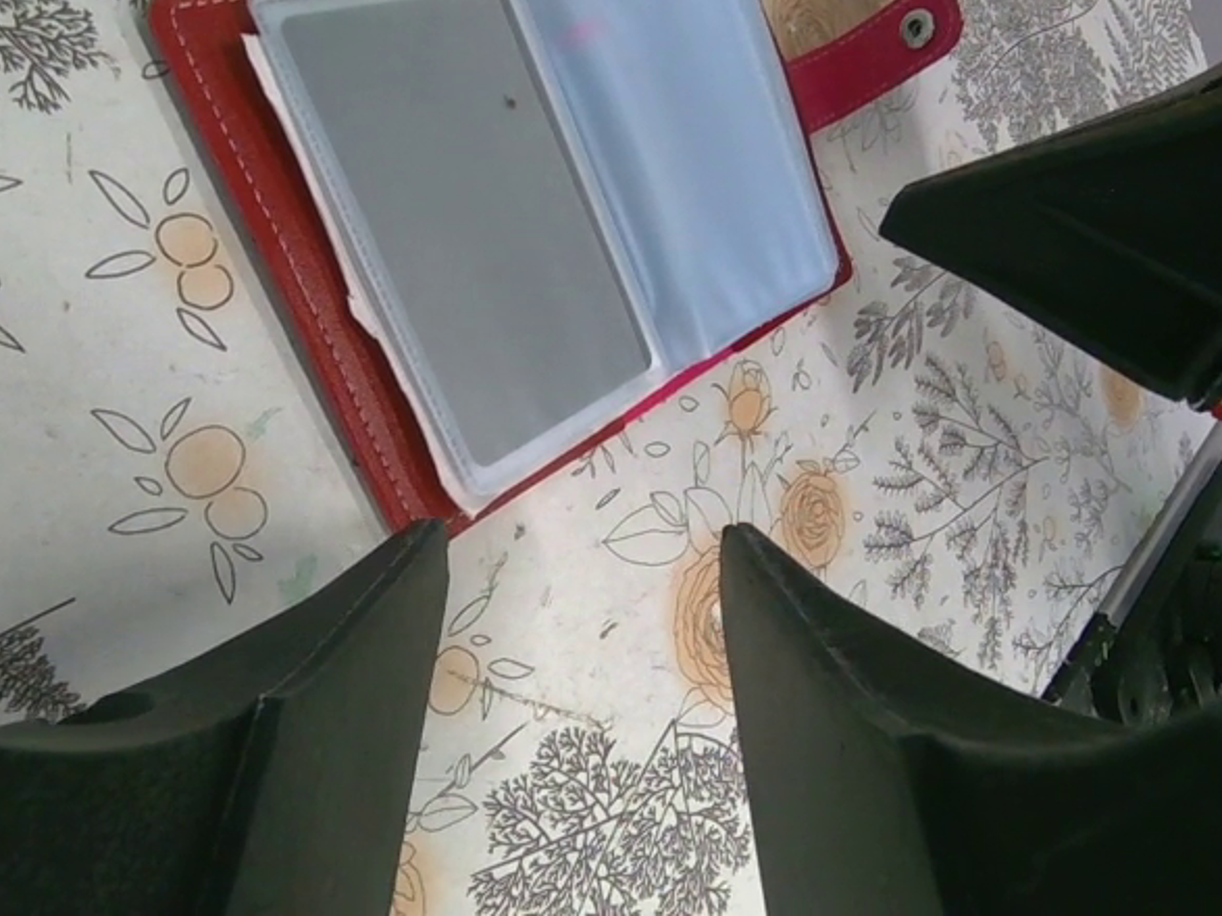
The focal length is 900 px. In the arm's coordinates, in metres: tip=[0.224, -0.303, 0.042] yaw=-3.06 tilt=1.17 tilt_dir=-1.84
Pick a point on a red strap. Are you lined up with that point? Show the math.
Red strap: at (867, 61)
Where the gripper would land if lowered straight down: (473, 544)
Gap right in the picture ≈ 0.112 m
Gap up in the picture ≈ 0.137 m
Picture right, in the arm's axes = (cos(yaw), sin(yaw)) = (cos(-3.06), sin(-3.06)) = (-0.997, -0.082)
Picture up, in the arm's axes = (-sin(yaw), cos(yaw)) = (0.082, -0.997)
Move = gap right × picture right + gap up × picture up = 0.112 × (-0.997, -0.082) + 0.137 × (0.082, -0.997) = (-0.100, -0.146) m
Target = tip + move = (0.224, -0.303) + (-0.100, -0.146) = (0.124, -0.449) m
Length of the move = √((-0.100)² + (-0.146)²) = 0.177 m
Lined up (within 0.02 m)? 0.177 ≥ 0.02, so no
